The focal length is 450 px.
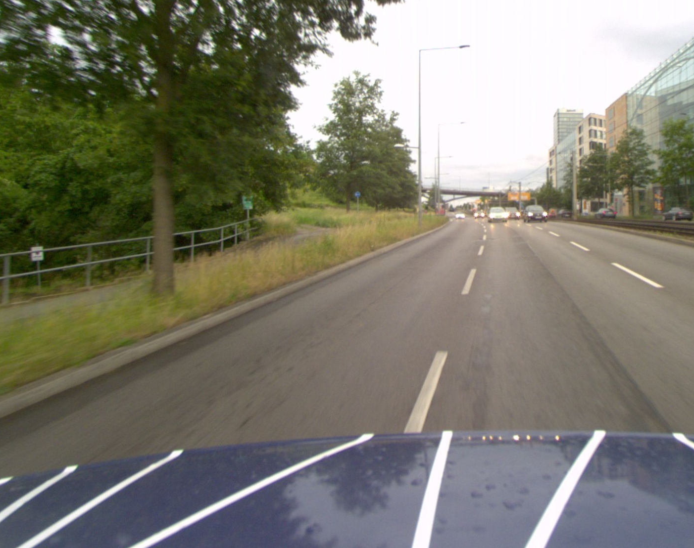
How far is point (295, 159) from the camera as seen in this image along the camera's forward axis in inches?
873

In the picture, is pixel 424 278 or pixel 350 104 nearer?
pixel 424 278

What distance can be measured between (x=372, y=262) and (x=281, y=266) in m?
3.18

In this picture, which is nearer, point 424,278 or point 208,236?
point 424,278

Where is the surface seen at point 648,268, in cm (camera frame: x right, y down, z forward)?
(680, -2, 907)

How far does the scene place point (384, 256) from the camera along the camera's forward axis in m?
14.9

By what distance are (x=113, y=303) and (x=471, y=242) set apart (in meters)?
13.5

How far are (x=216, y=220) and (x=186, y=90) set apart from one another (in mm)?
13152

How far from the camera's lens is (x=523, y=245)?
15.7m

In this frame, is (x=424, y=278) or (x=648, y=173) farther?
(x=648, y=173)

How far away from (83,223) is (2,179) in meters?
10.5

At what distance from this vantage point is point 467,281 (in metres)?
9.49

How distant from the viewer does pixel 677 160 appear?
42.0 meters

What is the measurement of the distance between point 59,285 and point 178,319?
17965 mm

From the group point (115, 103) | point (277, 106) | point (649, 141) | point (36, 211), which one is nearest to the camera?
point (277, 106)

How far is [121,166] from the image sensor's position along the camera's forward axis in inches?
809

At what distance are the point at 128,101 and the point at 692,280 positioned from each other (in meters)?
11.7

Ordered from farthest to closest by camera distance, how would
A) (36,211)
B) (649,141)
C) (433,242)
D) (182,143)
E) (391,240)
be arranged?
(649,141) → (36,211) → (433,242) → (391,240) → (182,143)

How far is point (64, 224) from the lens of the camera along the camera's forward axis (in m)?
23.8

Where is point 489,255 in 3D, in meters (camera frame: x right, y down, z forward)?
(4.44, -0.52, 13.40)

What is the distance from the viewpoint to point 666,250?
38.3 ft

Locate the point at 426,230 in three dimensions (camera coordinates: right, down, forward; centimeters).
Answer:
(480, -247, 2595)

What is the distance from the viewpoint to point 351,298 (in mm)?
8509
